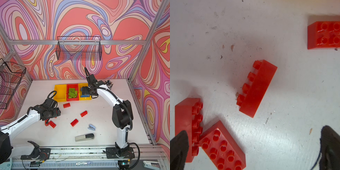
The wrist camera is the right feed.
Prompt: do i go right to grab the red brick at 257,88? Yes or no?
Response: Yes.

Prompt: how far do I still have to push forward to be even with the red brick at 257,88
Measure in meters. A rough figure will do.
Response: Still 0.05m.

